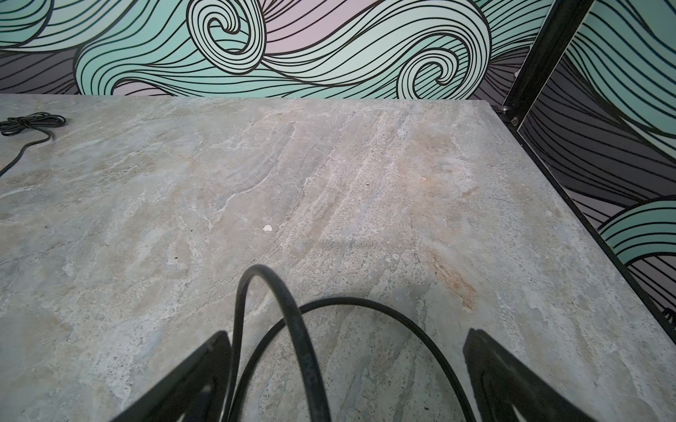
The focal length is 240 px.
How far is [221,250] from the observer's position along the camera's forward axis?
0.21 meters

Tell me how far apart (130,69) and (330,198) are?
0.42m

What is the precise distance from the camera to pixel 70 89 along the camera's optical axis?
1.343 ft

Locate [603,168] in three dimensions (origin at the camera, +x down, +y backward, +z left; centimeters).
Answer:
(-4.4, -29.0, -31.1)

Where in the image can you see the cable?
(257, 270)

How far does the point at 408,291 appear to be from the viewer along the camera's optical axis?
0.19 meters

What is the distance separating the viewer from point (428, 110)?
0.38 m

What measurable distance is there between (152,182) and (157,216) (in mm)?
54

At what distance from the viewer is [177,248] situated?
21.4 centimetres

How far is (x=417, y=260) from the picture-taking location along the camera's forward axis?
0.695 ft

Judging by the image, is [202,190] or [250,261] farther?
[202,190]

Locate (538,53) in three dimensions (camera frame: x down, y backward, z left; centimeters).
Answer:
(-22.0, -36.1, -28.8)

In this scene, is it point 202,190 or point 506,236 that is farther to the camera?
point 202,190

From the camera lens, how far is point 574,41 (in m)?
0.33

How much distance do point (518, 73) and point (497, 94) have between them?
0.04 meters

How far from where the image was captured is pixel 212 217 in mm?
238

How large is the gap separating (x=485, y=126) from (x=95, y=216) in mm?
482

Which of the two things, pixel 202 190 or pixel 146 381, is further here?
pixel 202 190
